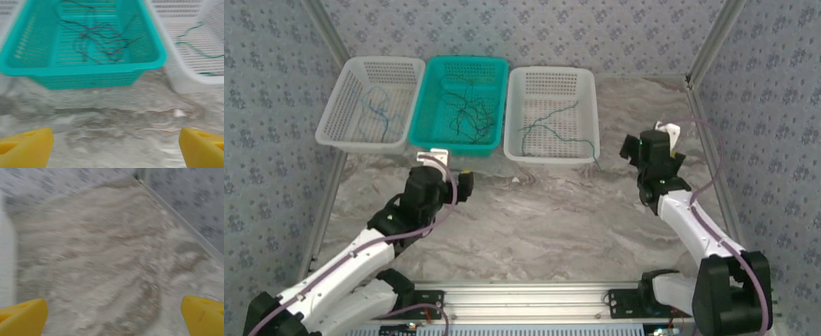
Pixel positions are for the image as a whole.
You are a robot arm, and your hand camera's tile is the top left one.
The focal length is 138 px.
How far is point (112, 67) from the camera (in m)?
0.201
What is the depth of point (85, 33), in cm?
40.0
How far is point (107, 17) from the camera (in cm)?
45.1
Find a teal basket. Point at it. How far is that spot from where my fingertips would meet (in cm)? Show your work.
Where the fingertips would meet: at (115, 135), depth ≈ 9.3 cm
Teal basket: at (84, 70), depth ≈ 19.6 cm
Forward = object depth − fingertip depth = 19.6 − 9.3 = 10.3 cm
Right of the fingertips ≈ -4.3 cm
Down from the fingertips ≈ -5.5 cm
Total distance = √(forward² + right² + down²) = √(10.3² + (-4.3)² + (-5.5)²) = 12.4 cm
